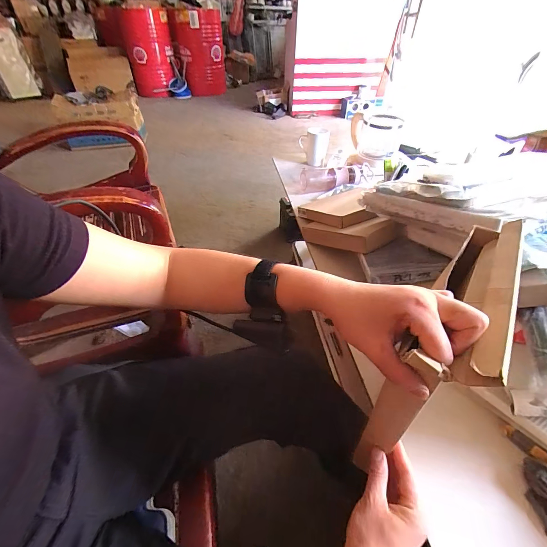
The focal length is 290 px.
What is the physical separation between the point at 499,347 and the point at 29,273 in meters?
0.370

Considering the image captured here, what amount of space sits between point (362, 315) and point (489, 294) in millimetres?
128

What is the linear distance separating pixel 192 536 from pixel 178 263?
1.399 feet

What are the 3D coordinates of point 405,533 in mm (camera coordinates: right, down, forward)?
(133, 261, 291)

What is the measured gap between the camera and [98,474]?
394mm

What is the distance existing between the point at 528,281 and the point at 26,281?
2.201 ft

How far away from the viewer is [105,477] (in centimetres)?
39.7

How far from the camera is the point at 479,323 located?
235mm

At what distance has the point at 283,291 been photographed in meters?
0.301

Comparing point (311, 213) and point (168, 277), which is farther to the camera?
point (311, 213)

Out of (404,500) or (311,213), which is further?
(311,213)

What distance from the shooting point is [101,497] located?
1.258ft

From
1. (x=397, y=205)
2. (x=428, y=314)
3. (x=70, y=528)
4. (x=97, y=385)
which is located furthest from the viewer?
(x=397, y=205)

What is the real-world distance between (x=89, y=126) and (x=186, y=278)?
45.44 inches

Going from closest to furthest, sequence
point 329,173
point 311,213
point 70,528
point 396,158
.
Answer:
point 70,528, point 311,213, point 329,173, point 396,158

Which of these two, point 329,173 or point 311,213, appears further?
point 329,173

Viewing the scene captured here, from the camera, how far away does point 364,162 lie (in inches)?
43.68

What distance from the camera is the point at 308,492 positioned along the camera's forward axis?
2.422 feet

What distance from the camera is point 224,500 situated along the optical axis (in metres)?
0.740

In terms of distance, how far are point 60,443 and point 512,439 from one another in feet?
2.079

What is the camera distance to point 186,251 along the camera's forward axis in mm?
369

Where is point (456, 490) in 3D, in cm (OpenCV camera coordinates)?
(25.1, 29.8, 39.9)

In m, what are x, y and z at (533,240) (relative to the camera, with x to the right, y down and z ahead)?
(0.387, -0.049, 0.433)
